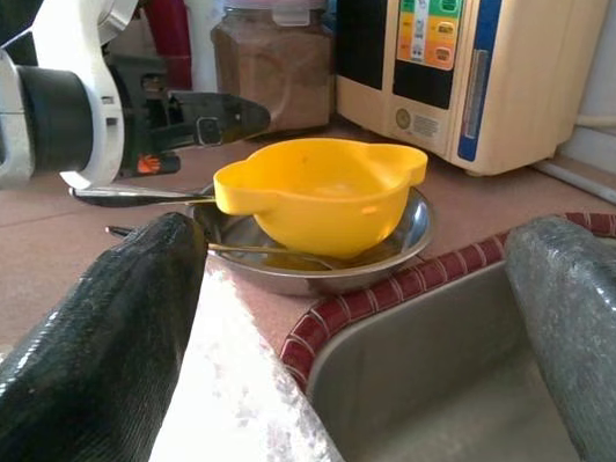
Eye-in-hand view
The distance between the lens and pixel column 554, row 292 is 3.1 inches.
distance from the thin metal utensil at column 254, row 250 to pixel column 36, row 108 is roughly 5.2 inches
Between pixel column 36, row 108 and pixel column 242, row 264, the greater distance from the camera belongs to pixel column 242, row 264.
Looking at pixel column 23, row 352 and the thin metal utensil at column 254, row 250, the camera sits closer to pixel column 23, row 352.
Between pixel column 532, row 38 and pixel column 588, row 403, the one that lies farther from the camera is pixel column 532, row 38.
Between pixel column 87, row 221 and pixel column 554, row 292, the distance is 14.0 inches.
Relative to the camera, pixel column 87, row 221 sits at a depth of 14.3 inches.
